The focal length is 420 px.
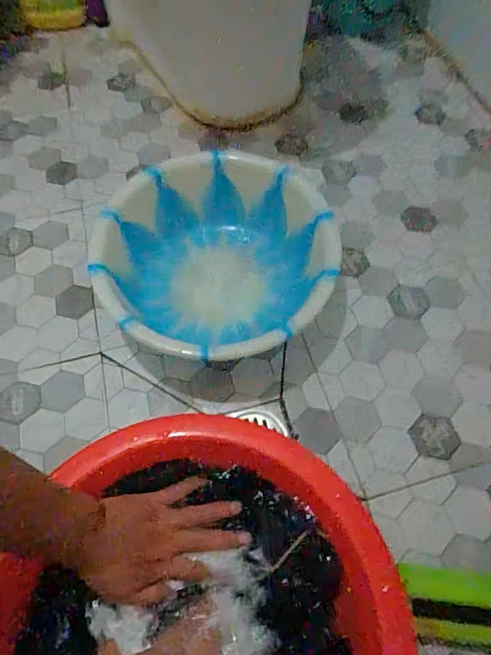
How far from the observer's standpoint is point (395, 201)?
785mm

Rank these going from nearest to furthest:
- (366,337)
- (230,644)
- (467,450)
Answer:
(230,644), (467,450), (366,337)

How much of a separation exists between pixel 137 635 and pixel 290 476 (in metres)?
0.22

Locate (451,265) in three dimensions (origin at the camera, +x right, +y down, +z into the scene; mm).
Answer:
(344, -103, 708)

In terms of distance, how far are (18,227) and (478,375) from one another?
793 mm

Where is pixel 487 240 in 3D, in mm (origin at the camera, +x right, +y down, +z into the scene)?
(411, -148, 721)

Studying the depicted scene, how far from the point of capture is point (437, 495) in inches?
21.13

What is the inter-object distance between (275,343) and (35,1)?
1.00 meters

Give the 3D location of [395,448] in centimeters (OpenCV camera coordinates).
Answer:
(20.0, 16.2, 56.7)

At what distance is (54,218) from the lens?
0.77 meters

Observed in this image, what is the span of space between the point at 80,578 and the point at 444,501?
1.413 ft

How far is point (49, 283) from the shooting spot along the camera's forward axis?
0.70m

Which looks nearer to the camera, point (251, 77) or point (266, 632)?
point (266, 632)

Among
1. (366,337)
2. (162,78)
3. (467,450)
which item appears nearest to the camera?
(467,450)

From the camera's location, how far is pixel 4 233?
29.45 inches

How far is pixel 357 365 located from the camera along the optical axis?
0.62 metres

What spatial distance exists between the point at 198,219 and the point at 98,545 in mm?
504

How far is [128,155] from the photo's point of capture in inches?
32.94

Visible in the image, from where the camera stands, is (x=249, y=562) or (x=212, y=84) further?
(x=212, y=84)

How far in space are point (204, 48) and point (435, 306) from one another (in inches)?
31.62

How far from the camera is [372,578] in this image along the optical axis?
43.0cm

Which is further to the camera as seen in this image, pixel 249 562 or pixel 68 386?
pixel 68 386

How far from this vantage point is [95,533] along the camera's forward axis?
43.8 centimetres
